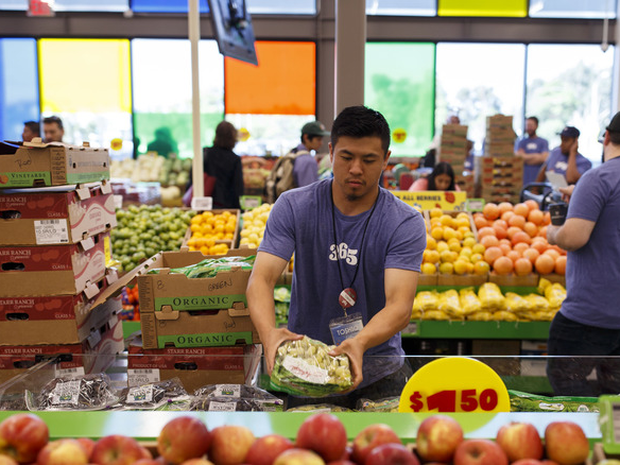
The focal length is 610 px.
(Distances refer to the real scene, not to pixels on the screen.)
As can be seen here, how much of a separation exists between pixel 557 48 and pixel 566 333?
10289 mm

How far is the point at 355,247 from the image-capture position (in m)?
2.25

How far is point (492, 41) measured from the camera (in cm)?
1182

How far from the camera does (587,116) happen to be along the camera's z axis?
39.7 feet

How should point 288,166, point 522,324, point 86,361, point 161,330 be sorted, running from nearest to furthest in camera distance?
point 86,361 → point 161,330 → point 522,324 → point 288,166

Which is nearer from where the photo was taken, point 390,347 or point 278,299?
point 390,347

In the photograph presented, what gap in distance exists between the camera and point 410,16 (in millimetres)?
11750

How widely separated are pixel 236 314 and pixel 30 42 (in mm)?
11117

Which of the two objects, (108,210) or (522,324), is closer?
(108,210)

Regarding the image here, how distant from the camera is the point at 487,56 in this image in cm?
1190

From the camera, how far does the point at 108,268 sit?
340 cm

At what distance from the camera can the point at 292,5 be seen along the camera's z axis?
1180cm

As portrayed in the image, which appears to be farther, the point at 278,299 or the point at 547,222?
the point at 547,222

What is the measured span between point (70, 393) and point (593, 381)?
6.00 feet

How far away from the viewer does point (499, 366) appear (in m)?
2.09

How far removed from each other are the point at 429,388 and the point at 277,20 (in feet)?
35.9

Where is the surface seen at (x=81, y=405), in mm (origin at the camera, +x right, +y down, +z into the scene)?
(-785, 592, 2123)

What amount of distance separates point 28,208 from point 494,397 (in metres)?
2.12

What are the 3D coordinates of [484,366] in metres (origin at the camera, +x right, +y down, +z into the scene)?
(0.48, 0.37, 1.69)

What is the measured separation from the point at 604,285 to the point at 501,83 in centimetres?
977

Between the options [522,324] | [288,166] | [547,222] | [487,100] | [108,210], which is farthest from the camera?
[487,100]

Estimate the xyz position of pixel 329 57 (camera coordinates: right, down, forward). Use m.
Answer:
(0.38, -3.37, 11.79)

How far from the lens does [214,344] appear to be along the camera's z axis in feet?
8.56
